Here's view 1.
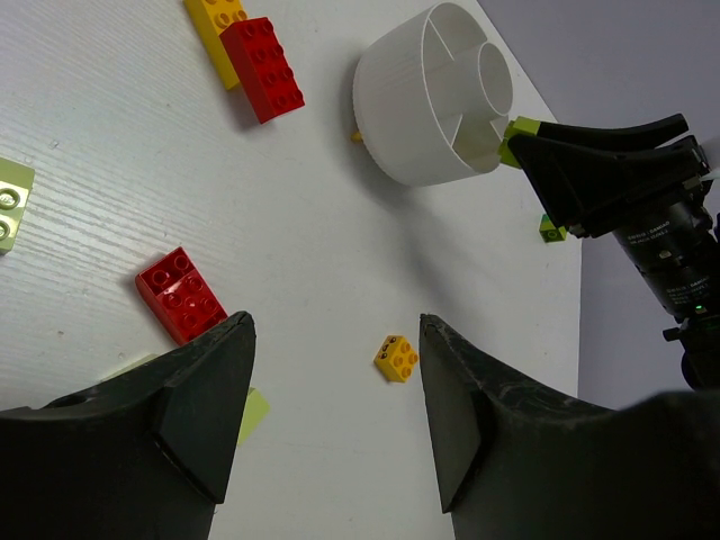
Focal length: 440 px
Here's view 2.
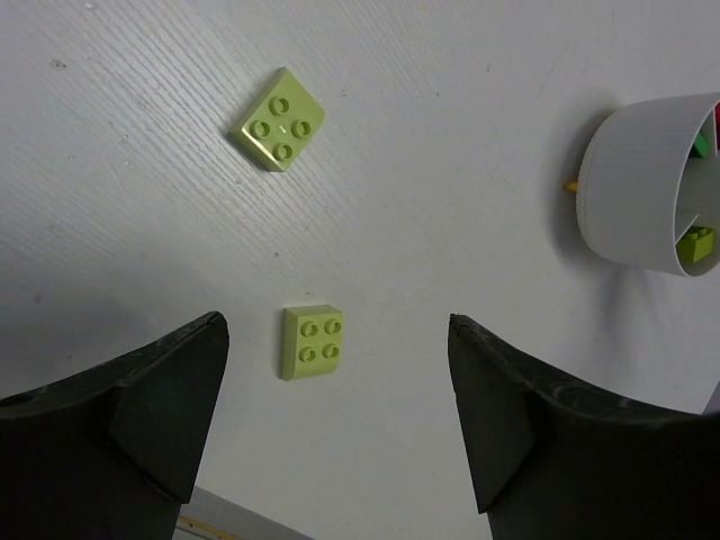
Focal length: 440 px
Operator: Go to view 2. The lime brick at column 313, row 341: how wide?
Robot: The lime brick at column 313, row 341: about 3.7 cm.
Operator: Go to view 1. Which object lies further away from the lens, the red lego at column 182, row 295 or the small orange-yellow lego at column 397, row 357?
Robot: the small orange-yellow lego
